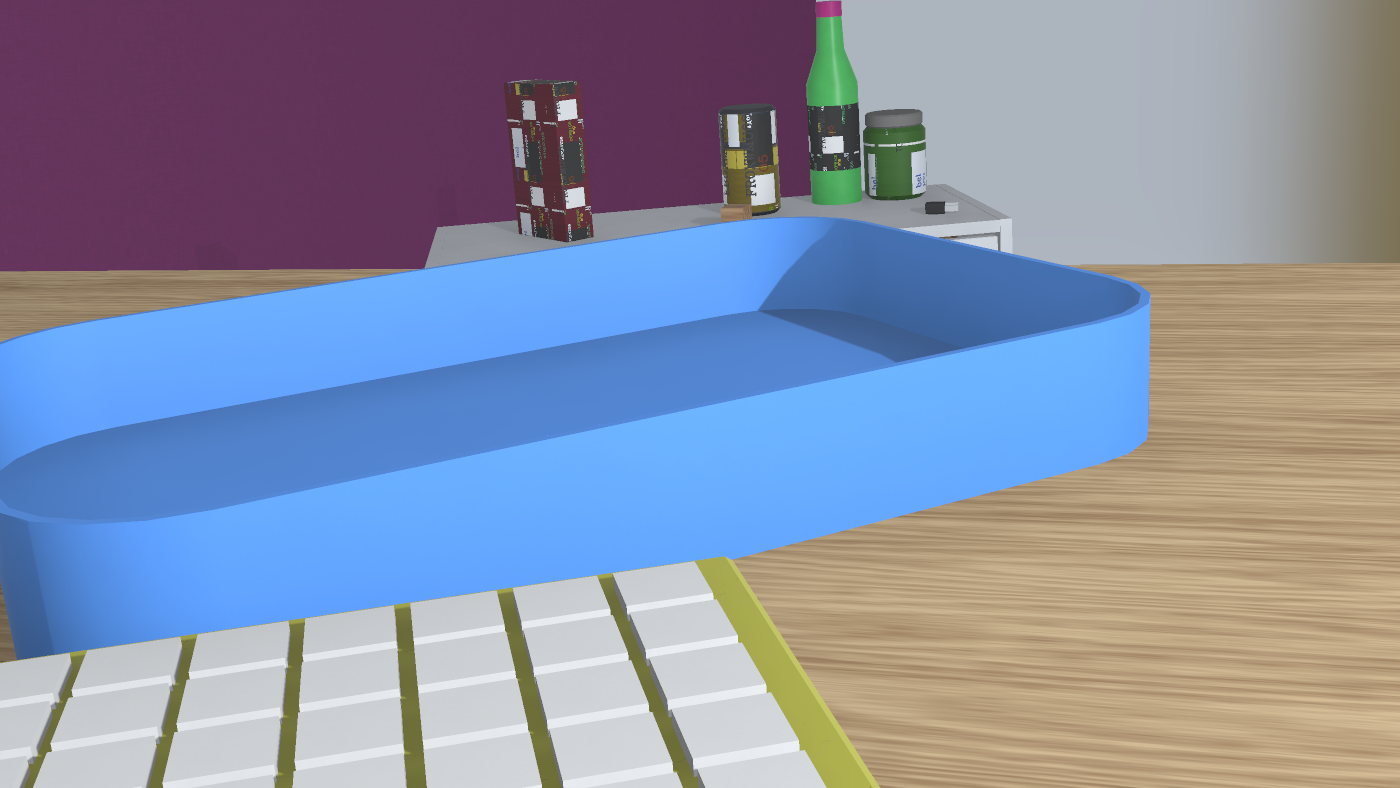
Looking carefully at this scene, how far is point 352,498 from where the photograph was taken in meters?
0.295

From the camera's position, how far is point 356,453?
0.421m

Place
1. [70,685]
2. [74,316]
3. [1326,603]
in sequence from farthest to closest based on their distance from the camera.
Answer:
1. [74,316]
2. [1326,603]
3. [70,685]

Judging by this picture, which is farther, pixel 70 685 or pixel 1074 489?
pixel 1074 489

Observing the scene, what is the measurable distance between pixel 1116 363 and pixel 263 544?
20.8cm

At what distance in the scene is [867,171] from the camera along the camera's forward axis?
71.11 inches

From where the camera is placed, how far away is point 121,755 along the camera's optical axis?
0.769 feet

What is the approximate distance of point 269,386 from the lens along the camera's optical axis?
0.482 m

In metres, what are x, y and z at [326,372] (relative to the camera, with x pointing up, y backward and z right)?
(0.007, -0.489, -0.119)

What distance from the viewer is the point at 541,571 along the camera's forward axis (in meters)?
0.317

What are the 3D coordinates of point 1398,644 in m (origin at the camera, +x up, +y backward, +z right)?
(-0.045, -0.277, 0.127)

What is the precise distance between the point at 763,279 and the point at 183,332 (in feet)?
0.657

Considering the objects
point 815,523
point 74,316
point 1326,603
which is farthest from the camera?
point 74,316

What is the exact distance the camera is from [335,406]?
469 millimetres

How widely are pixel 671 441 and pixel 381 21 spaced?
12.622 feet

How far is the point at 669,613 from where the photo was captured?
0.271m

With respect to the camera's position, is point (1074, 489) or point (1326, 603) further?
point (1074, 489)

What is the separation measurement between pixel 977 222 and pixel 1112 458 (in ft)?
4.189

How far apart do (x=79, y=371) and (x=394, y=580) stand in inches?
7.90

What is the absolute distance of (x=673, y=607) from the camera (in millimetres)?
273

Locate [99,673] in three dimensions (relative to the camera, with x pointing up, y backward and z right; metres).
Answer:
(-0.048, -0.263, -0.103)

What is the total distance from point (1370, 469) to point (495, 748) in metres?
0.236

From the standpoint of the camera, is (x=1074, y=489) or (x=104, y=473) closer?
(x=1074, y=489)
